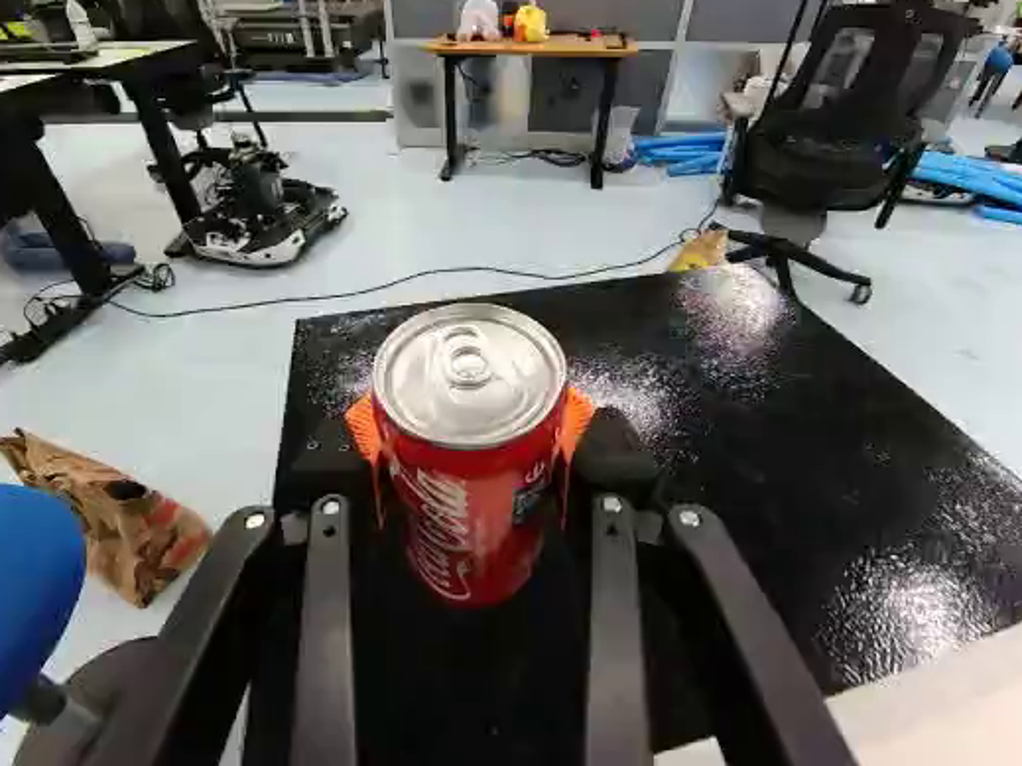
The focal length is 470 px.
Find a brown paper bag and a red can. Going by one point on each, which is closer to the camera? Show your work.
Brown paper bag: at (144, 538), depth ≈ 88.3 cm
Red can: at (469, 373), depth ≈ 13.9 cm
Depths: 13.9 < 88.3
Closer to the camera: red can
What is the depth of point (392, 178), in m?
2.81
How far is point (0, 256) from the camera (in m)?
2.13
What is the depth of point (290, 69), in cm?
498.3
